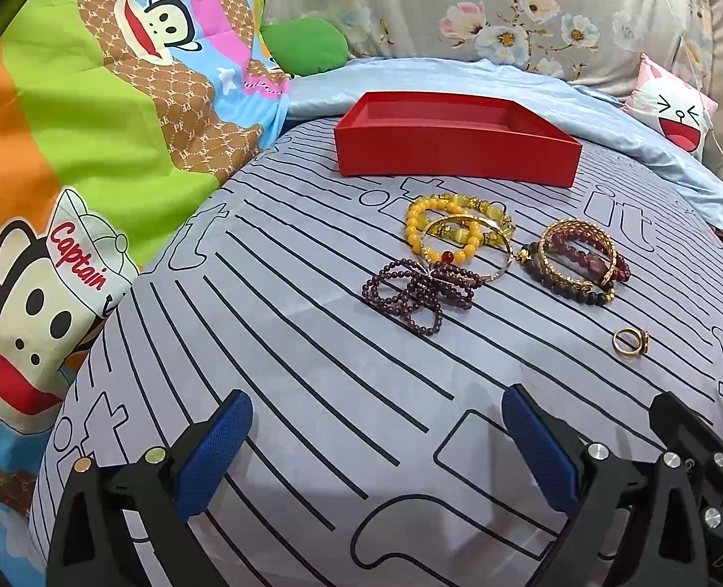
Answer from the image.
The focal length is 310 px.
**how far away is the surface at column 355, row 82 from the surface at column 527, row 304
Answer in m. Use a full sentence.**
The vector from the surface at column 527, row 304 to the surface at column 355, row 82 has a length of 0.63 metres.

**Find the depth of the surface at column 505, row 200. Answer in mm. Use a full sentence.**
The surface at column 505, row 200 sits 233 millimetres from the camera.

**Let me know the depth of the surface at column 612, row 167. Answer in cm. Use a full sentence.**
Looking through the camera, the surface at column 612, row 167 is about 30 centimetres away.

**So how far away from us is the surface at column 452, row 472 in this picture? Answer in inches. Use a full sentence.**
The distance from the camera to the surface at column 452, row 472 is 4 inches.

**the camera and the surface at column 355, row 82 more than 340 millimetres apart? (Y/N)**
Y.

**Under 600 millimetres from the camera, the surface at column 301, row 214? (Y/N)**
Y.

